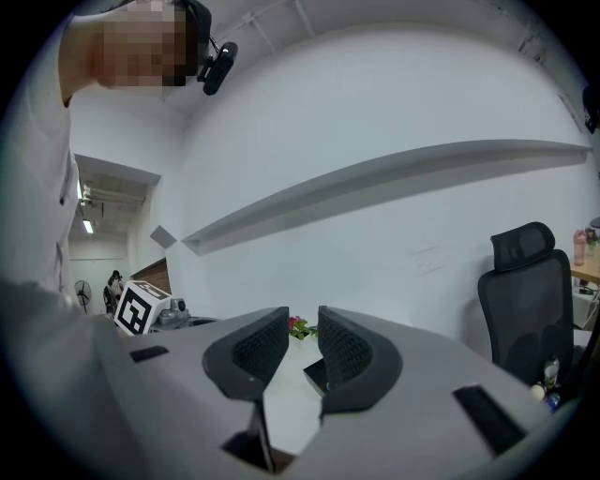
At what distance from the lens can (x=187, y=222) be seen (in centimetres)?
90.9

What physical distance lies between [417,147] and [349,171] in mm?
303

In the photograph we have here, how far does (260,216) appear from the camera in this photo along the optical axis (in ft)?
2.719

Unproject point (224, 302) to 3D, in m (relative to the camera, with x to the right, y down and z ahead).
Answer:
(-0.593, 0.488, 0.947)

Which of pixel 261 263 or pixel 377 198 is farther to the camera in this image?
pixel 261 263

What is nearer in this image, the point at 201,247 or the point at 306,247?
the point at 306,247

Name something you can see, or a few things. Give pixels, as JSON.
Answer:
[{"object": "box", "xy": [315, 373]}]

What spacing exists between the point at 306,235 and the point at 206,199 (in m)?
0.706

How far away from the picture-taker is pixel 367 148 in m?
0.486

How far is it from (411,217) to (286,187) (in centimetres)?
58.1

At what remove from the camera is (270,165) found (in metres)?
0.644

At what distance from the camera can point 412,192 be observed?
547 mm

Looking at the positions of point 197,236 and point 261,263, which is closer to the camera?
point 261,263

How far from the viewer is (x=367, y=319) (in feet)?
0.252

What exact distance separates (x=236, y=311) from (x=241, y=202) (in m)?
0.757

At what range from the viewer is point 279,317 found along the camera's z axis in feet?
0.308

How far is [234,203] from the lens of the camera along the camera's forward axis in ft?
2.358

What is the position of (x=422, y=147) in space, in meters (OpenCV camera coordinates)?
(0.477, -0.361, 0.407)
